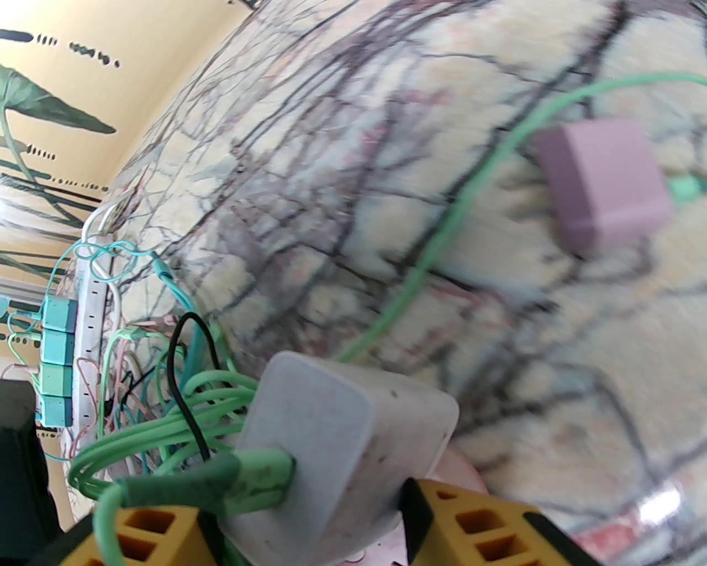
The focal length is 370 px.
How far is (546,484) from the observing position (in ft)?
0.33

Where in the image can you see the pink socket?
(458,471)

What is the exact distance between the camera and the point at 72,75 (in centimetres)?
32.7

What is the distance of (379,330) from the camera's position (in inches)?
6.30

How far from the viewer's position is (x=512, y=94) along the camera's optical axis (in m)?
0.13

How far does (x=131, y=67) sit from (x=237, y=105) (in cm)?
22.8

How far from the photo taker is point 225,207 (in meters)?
0.25

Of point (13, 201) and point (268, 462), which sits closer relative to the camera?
point (268, 462)

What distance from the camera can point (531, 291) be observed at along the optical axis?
4.74 inches

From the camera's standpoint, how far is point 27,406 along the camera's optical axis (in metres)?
0.07

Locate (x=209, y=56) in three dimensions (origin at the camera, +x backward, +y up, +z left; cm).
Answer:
(-35.0, 26.5, 12.6)

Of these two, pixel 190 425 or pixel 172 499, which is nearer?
pixel 172 499

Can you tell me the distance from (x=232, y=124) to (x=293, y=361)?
0.25m

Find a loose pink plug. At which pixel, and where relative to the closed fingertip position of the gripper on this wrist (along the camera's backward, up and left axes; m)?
(602, 182), offset (0.006, 0.081, -0.086)

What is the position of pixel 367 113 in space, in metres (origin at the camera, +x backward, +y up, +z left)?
(-0.185, 0.095, -0.026)

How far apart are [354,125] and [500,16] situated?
0.11 meters

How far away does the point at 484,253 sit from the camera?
0.14 meters

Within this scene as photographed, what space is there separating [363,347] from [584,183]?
0.11m

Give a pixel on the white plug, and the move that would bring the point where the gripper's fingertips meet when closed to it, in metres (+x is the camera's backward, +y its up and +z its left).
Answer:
[342,436], offset (0.016, 0.017, -0.003)
